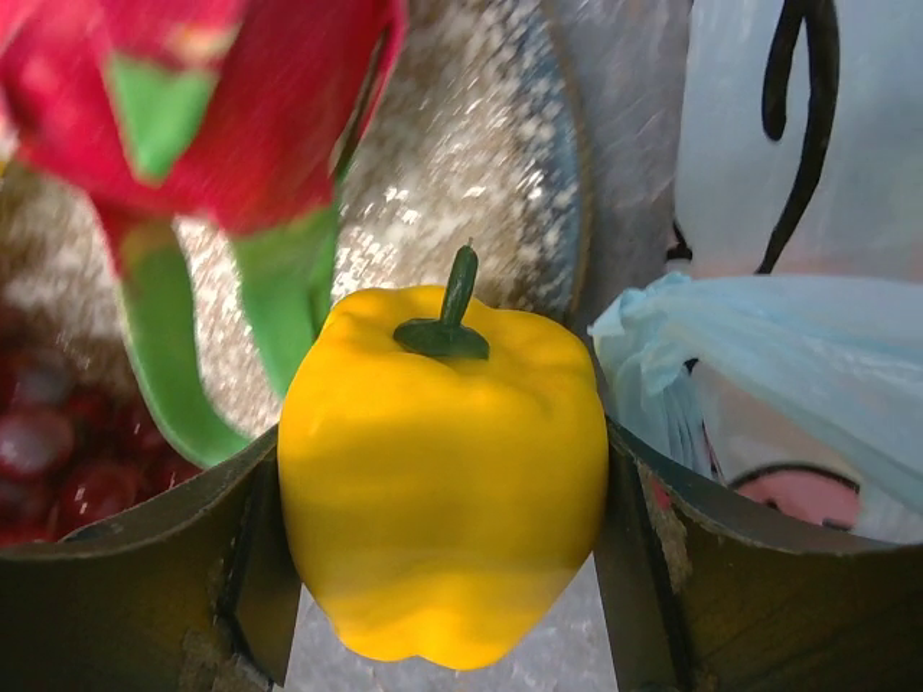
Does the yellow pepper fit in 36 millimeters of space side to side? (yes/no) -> no
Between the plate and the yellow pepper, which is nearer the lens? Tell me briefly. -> The yellow pepper is in front.
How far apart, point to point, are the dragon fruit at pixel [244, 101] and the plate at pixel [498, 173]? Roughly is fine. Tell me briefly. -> Estimated: 81 millimeters.
